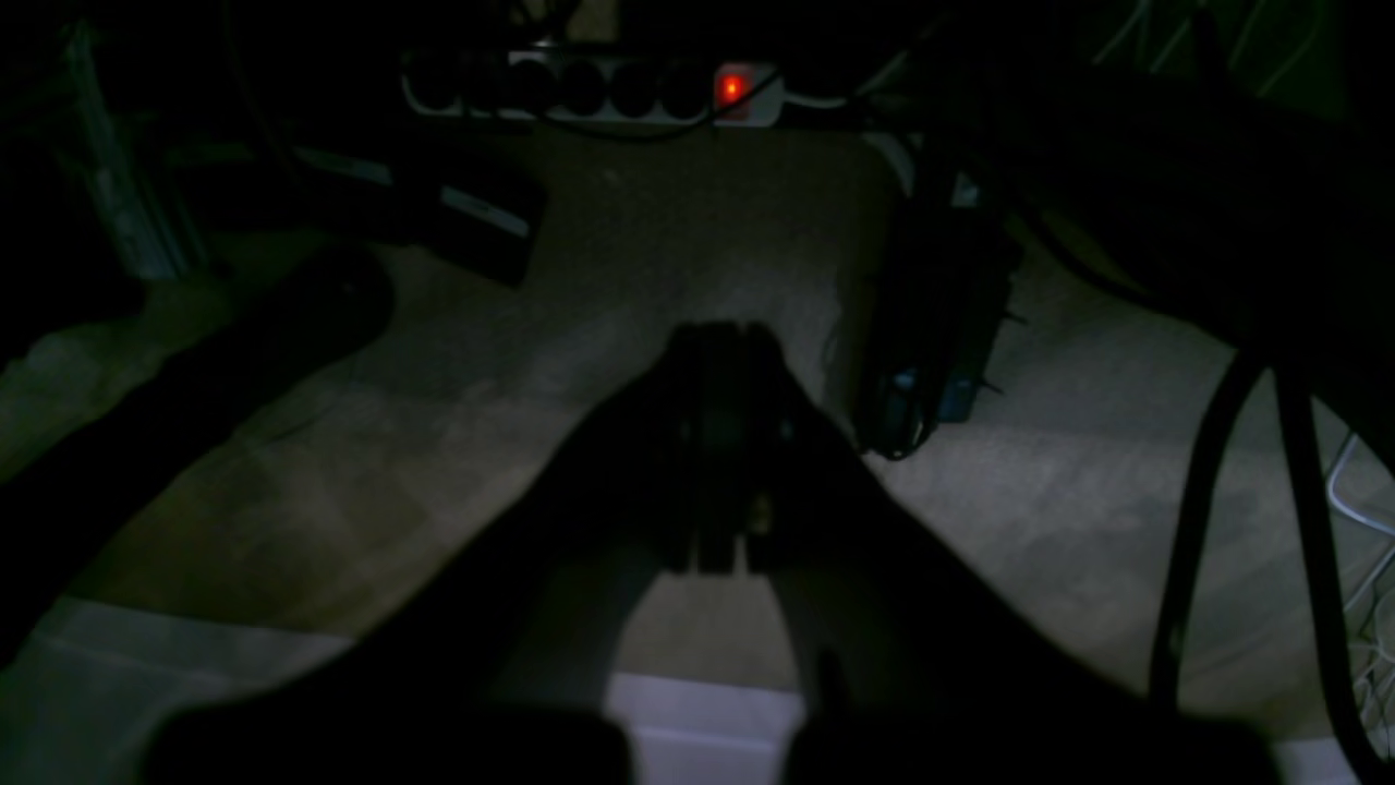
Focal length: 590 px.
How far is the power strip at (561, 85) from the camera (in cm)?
40.7
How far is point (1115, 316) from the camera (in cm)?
57.3
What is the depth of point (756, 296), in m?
0.559
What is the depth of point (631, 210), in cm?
52.8
